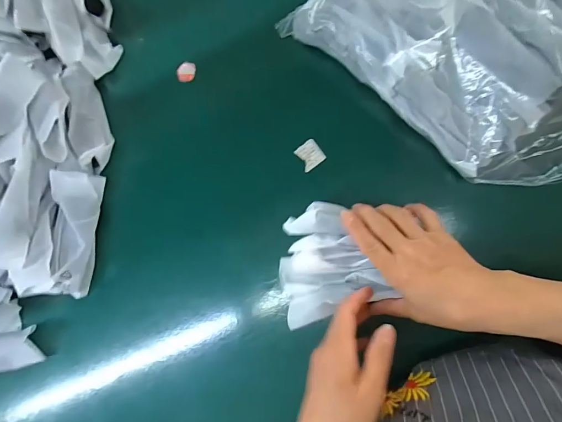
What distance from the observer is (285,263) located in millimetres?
350

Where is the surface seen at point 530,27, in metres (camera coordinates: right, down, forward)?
(0.223, -0.163, 0.280)

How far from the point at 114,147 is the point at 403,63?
35.3cm

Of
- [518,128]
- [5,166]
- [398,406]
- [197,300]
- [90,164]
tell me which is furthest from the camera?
[197,300]

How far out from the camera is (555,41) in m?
0.277

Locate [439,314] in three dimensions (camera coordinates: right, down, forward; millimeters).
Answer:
(138, 90, 280)

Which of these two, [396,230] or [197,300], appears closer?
[396,230]

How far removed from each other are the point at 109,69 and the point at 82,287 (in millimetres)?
273

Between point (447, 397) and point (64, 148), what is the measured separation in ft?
1.554

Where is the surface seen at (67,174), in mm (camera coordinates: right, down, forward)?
(-242, -42, 415)

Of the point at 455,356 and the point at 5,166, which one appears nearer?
the point at 455,356

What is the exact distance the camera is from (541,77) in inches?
11.51

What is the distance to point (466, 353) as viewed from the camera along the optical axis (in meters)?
0.290

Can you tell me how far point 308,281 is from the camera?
0.344 metres

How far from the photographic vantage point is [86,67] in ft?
1.444

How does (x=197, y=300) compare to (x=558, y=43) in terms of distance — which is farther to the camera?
(x=197, y=300)

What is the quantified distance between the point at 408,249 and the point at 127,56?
42.0 centimetres

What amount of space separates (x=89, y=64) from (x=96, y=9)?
0.217 ft

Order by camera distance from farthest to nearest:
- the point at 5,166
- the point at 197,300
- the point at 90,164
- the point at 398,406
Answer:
the point at 197,300 > the point at 90,164 > the point at 5,166 > the point at 398,406

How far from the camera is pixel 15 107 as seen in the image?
1.315ft

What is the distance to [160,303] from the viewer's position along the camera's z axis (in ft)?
1.943

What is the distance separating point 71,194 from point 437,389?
427mm

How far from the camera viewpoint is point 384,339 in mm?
278
